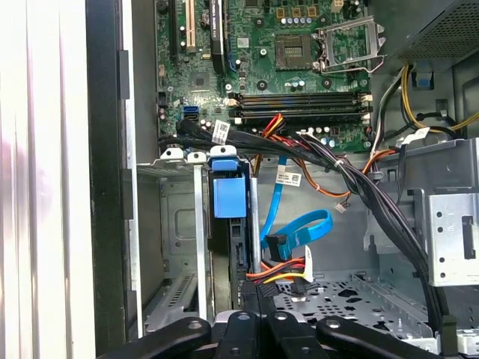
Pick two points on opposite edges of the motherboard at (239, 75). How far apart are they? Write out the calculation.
True span ≈ 24.3 cm
Edge pixels: (157, 75), (368, 75)
Span in the image = 368 - 157 = 211 px
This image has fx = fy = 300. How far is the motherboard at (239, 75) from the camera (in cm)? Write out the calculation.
Depth = focal length * true span / span in the image = 300 * 24.3 / 211 = 34.5 cm
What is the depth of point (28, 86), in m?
0.357
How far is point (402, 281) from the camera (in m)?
0.297
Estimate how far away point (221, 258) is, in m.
0.202
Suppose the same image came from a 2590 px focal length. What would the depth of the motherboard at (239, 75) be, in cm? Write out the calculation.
Depth = focal length * true span / span in the image = 2590 * 24.3 / 211 = 298.3 cm
